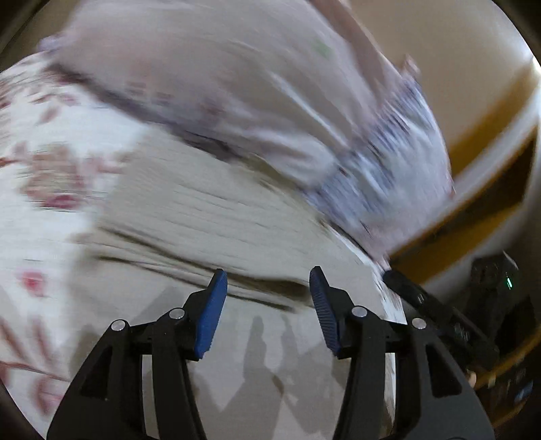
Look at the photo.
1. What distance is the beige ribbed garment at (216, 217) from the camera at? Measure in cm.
20.2cm.
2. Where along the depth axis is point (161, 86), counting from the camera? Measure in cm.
16.9cm.
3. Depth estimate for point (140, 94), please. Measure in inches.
6.7in.
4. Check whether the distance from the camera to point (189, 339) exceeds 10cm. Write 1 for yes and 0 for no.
0
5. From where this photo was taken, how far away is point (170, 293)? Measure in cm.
12.8cm.
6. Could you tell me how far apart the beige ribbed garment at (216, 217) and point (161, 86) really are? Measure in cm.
15.8cm.
